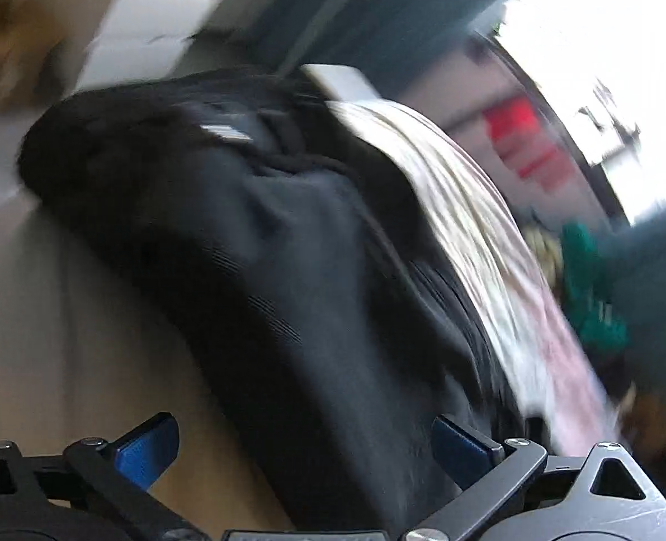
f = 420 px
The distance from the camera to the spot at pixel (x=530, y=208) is 1.7 metres.
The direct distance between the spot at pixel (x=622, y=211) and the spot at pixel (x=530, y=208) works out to 0.6 metres.
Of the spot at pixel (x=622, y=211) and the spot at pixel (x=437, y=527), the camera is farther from the spot at pixel (x=622, y=211).
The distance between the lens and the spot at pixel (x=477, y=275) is 0.6 metres.
